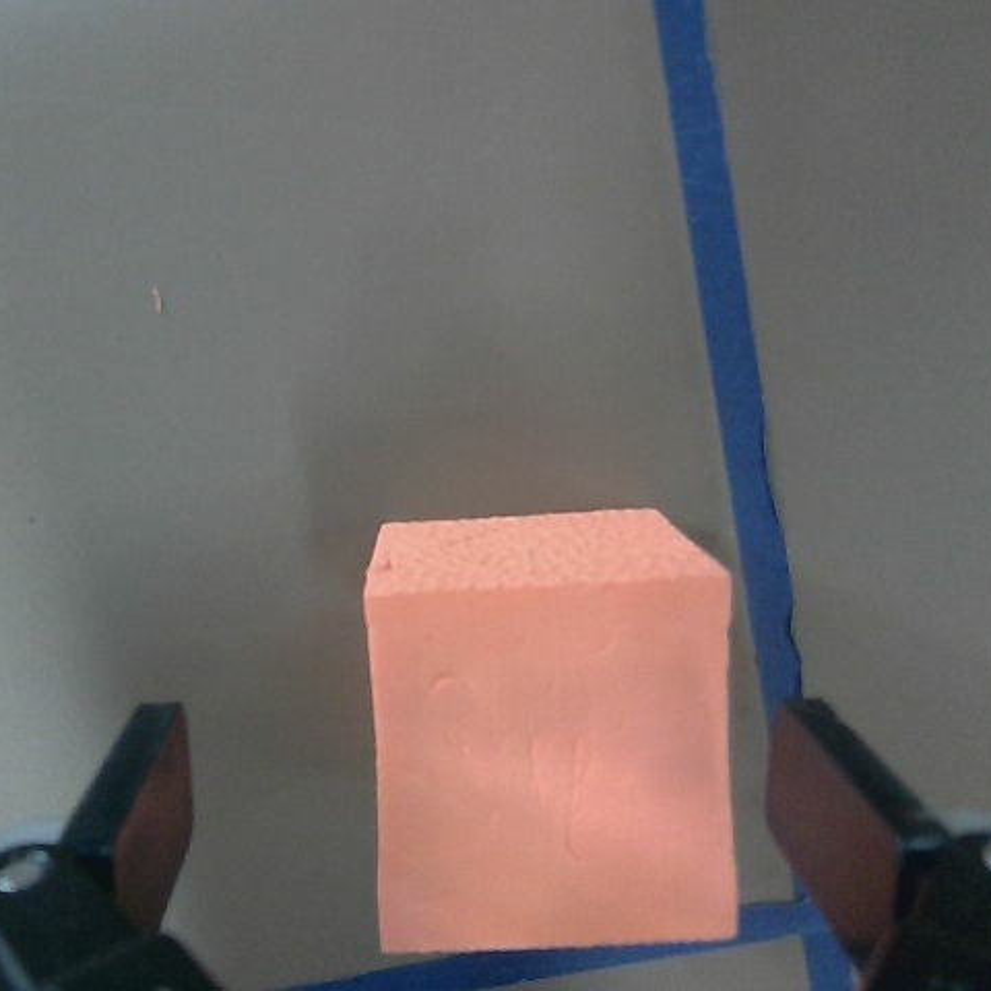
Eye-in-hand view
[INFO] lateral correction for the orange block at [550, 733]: right
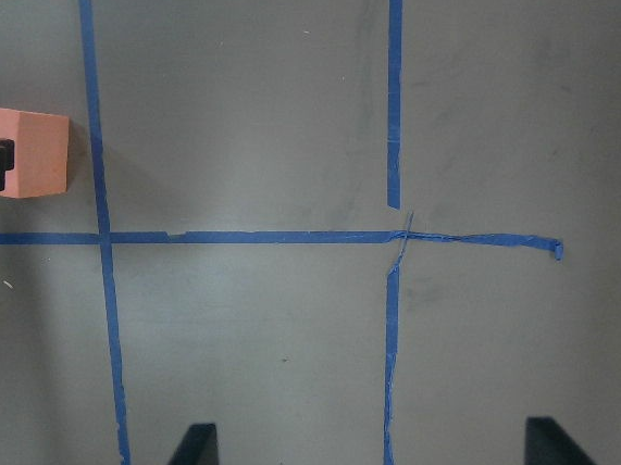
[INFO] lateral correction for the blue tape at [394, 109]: right
